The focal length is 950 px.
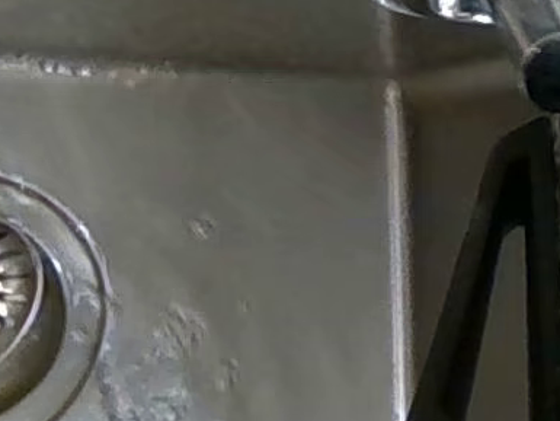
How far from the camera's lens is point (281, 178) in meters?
0.51

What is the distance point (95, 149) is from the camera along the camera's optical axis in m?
0.46

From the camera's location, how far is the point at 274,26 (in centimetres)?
40.8

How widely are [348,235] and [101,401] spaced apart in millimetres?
164

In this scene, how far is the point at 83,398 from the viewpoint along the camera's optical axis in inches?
17.67

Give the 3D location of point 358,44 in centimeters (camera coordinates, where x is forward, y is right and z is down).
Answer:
(47.0, 4.0, -8.2)

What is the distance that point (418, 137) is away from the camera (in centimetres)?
56.6

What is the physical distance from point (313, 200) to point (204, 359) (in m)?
0.11

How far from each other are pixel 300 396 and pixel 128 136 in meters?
0.17

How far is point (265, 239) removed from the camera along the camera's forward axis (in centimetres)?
50.4

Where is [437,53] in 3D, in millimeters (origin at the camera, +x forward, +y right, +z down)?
(516, 88, -87)

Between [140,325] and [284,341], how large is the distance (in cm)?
8.3

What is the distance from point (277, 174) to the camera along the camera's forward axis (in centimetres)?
51.3

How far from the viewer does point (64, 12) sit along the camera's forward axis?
36.2 centimetres

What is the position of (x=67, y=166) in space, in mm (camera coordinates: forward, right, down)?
(447, -91, -20)

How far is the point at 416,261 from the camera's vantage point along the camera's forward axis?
0.56 meters

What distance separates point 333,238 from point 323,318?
4.5 cm
